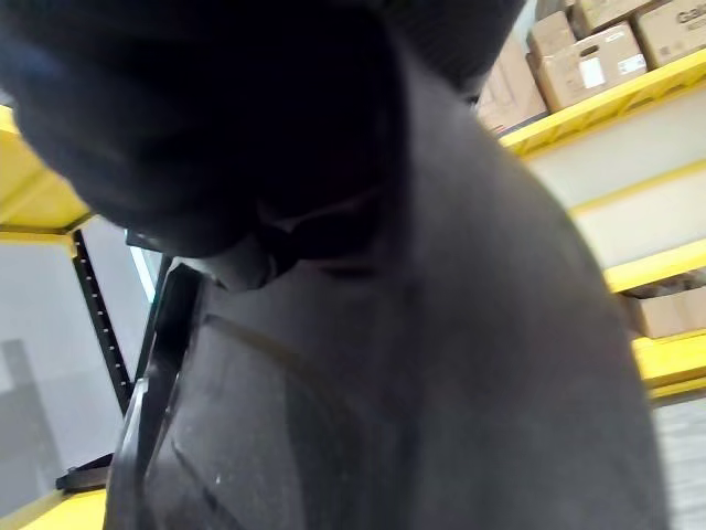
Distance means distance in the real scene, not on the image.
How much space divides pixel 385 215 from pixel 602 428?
6.9 cm

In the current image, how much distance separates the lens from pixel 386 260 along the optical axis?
0.226 ft

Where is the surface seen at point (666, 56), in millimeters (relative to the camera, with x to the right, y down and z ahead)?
(635, -431, 650)

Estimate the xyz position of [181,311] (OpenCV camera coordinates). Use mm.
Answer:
(-54, 11, 123)

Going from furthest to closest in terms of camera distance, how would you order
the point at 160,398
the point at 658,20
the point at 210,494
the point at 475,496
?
the point at 658,20 → the point at 160,398 → the point at 210,494 → the point at 475,496

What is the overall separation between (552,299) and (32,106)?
11.1 centimetres

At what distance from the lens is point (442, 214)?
0.073m

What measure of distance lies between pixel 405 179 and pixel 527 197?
3.1 centimetres

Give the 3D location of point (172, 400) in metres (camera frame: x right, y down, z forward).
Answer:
(-0.049, 0.036, 0.105)

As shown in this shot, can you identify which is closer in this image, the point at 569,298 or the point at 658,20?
the point at 569,298

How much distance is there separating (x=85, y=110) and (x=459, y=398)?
0.128m

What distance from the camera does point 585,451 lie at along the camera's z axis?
0.077 metres

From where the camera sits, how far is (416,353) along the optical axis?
70mm

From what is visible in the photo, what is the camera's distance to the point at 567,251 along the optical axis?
0.081 meters

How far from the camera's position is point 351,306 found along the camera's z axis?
72 millimetres

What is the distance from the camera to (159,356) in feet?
0.398

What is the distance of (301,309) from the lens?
7.9 centimetres

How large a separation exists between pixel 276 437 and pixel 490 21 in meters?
0.103

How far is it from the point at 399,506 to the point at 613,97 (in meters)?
0.890

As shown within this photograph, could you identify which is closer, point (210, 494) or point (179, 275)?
point (210, 494)

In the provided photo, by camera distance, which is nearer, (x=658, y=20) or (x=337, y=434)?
(x=337, y=434)

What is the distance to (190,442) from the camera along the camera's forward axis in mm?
88

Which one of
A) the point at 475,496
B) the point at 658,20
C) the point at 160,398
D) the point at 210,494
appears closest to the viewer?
the point at 475,496
